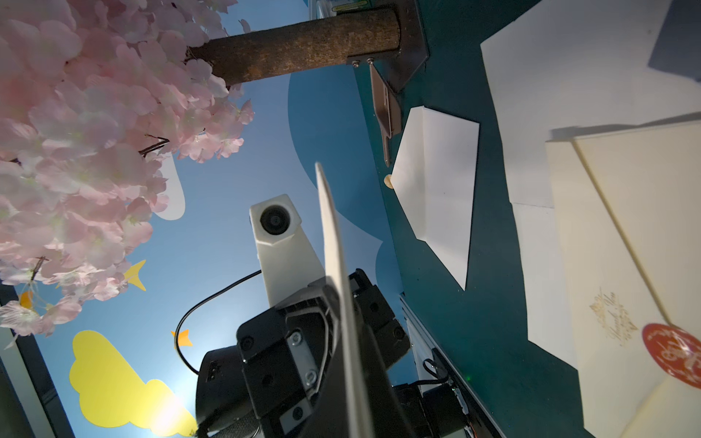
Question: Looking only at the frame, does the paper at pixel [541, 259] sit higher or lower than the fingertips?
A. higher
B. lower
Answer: A

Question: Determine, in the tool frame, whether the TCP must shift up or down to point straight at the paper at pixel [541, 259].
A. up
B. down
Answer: B

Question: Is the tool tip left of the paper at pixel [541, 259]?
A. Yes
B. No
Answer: A

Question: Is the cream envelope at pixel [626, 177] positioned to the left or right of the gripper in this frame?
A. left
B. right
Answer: B

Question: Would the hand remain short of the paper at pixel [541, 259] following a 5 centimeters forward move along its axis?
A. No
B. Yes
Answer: B

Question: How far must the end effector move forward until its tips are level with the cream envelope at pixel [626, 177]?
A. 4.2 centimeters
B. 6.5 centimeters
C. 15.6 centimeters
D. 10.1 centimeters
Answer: B

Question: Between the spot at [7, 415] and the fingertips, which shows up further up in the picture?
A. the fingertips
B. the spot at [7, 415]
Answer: A

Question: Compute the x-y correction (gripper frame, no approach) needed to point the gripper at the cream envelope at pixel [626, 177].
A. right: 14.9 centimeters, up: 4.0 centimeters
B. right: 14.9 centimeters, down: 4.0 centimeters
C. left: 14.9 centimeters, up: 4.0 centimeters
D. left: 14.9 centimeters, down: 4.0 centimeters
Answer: A

